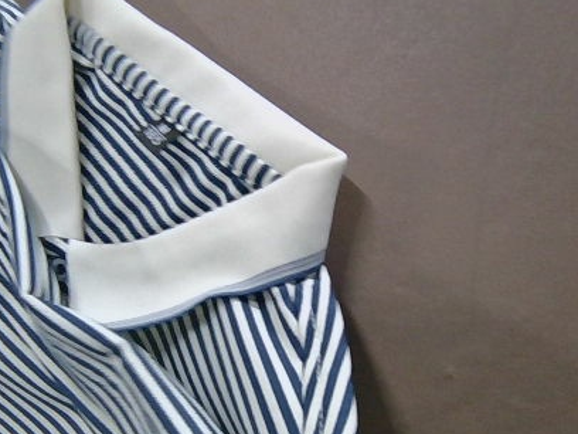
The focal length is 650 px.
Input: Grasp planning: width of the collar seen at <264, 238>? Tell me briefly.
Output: The physical width of the collar seen at <264, 238> comes out to 3.8 inches.
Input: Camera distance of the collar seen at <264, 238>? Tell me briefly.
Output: The z-distance from the camera to the collar seen at <264, 238> is 8.4 inches.
